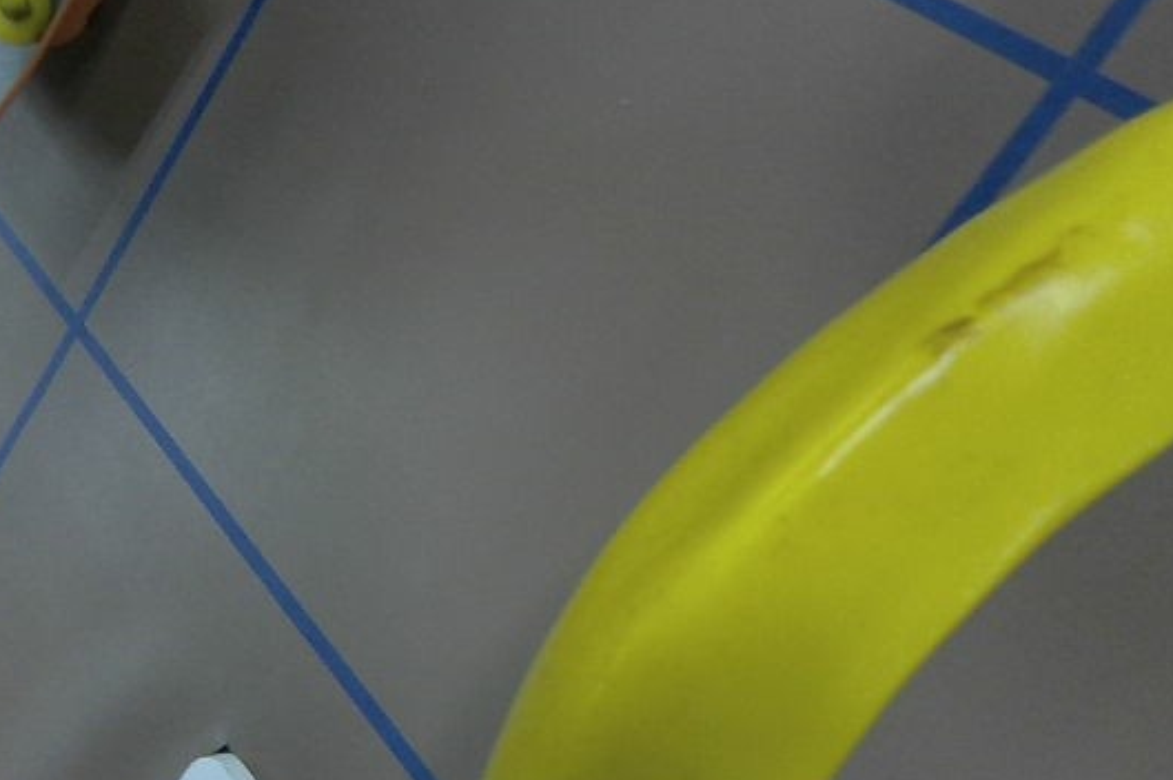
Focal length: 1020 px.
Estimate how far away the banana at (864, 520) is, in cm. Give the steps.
True size ~ 3.2 cm
Edges: (739, 406), (968, 615)
Size in the image = sqrt((968 - 739)**2 + (615 - 406)**2) = 310 px
Depth = focal length * true size / size in the image = 1020 * 3.2 / 310 = 10.5 cm
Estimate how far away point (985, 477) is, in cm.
9.9
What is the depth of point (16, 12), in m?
0.611
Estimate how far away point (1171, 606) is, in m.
0.330
